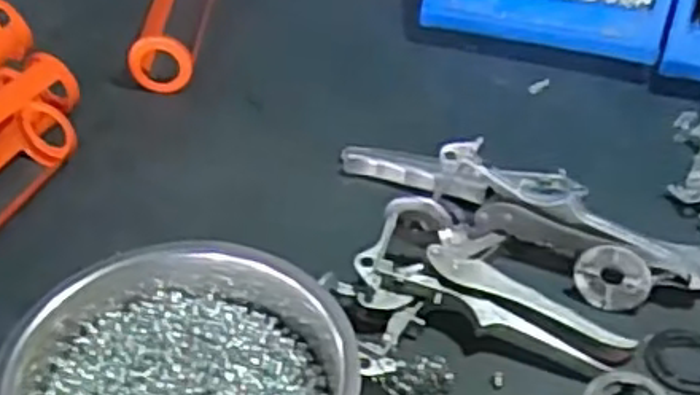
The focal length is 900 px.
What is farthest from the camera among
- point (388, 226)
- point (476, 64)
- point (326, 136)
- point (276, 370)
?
point (476, 64)

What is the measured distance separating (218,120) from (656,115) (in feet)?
1.143

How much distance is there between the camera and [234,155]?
2.328ft

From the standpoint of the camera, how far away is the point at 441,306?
0.557 m

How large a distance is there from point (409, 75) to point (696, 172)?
24.3cm

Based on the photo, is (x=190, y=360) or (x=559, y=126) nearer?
(x=190, y=360)

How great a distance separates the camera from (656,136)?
0.716 metres

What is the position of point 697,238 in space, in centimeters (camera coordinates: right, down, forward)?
(23.3, 2.8, 63.2)

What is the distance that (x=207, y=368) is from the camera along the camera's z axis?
0.505 m

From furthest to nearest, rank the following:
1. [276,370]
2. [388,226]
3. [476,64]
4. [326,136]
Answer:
[476,64]
[326,136]
[388,226]
[276,370]

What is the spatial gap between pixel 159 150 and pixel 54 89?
100 millimetres

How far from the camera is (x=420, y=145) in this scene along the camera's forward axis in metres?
0.695

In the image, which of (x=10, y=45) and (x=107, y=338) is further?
(x=10, y=45)

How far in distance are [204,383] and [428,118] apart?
1.034 ft

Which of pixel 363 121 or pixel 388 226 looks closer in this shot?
pixel 388 226

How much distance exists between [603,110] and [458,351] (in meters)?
0.275

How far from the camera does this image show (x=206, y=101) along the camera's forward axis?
0.759 meters

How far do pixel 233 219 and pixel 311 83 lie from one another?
16.4 cm

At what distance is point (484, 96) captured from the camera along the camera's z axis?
75.1 cm

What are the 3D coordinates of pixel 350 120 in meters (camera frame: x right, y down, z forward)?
(0.000, -0.062, 0.731)

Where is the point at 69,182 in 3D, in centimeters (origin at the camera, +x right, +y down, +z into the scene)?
(-22.1, -1.2, 68.9)

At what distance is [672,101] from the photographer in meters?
0.749

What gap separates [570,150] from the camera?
2.295 feet
